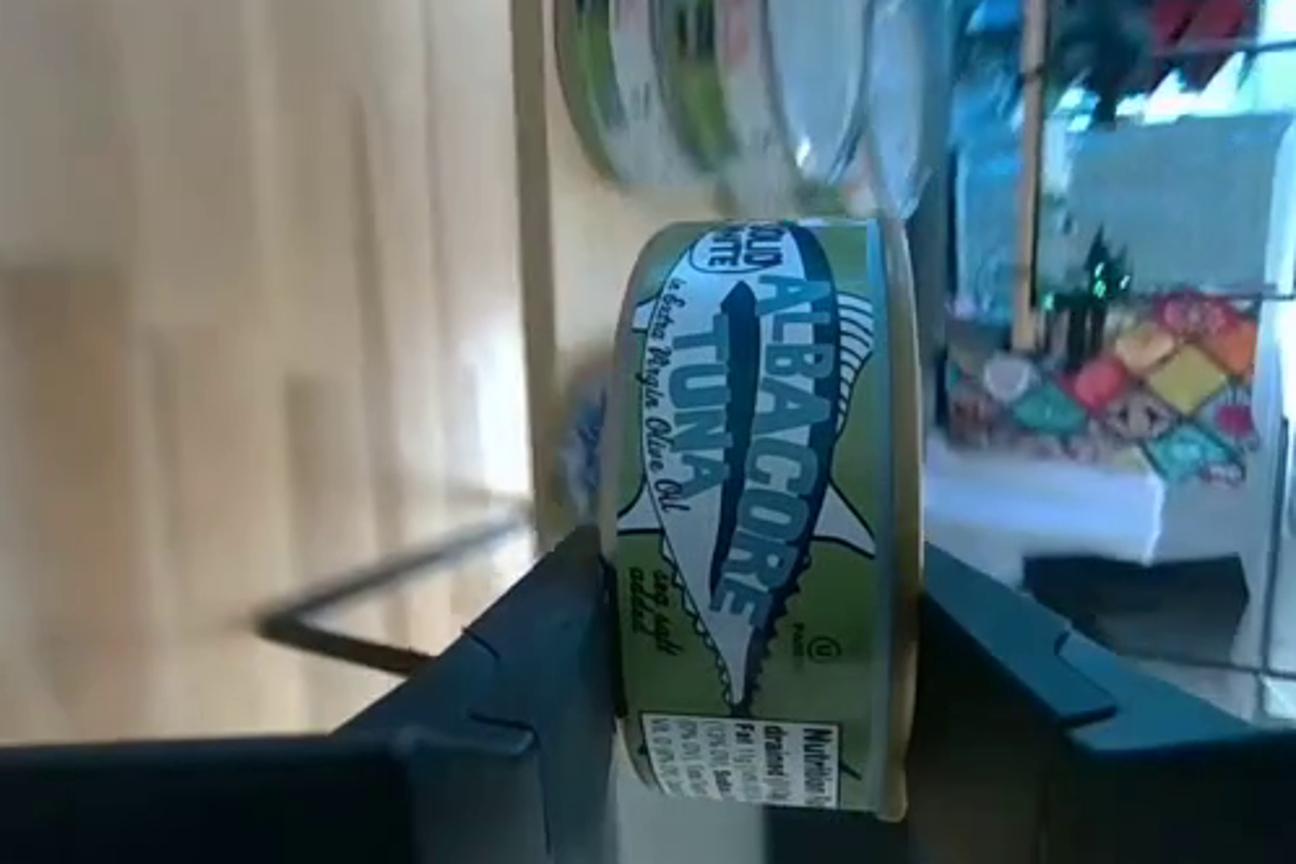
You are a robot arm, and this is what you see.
The length of the green-labelled tin at pixel (758,441) is about 6 cm.
The span of the green-labelled tin at pixel (758,441) from edge to edge is 3 cm.
